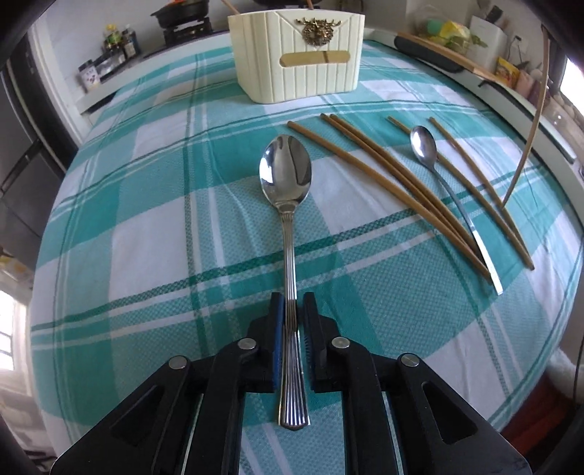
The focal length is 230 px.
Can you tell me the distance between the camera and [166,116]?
0.846ft

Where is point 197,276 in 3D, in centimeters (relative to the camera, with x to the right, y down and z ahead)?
(-6.1, 2.3, 13.9)

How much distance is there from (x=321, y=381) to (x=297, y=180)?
0.437 ft

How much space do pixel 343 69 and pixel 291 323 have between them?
304mm

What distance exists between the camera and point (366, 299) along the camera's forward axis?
128mm

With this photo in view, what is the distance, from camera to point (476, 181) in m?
0.179

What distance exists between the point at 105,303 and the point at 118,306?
0.054 ft

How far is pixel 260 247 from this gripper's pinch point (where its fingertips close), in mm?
40

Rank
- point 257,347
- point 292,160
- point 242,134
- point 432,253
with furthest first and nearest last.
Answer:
point 242,134 > point 292,160 > point 432,253 > point 257,347

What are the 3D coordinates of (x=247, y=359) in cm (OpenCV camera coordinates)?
(-1.5, 4.2, 7.1)

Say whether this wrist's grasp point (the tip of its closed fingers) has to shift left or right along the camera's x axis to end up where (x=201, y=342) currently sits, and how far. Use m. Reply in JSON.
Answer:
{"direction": "left", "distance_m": 0.053}

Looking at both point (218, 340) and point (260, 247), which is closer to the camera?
point (218, 340)

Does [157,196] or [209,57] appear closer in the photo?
[157,196]

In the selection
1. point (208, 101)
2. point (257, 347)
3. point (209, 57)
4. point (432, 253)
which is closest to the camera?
point (257, 347)

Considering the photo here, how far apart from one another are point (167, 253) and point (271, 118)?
0.181m

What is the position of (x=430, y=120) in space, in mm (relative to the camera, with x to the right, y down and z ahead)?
(195, -169, 234)

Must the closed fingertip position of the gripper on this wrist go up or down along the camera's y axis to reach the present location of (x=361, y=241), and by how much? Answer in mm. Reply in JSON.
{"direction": "up", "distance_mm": 35}

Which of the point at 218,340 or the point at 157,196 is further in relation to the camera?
the point at 157,196

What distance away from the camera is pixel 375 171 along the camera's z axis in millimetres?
173

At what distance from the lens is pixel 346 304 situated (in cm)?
12.7

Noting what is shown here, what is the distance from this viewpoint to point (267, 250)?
0.482 feet

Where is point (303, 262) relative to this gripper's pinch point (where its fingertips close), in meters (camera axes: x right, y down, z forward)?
(0.009, -0.022, 0.011)

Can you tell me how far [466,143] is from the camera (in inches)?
8.41

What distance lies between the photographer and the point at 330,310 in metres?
0.126

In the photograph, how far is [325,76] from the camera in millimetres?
233

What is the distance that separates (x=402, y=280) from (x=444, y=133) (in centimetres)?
22.7

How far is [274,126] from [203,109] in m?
0.123
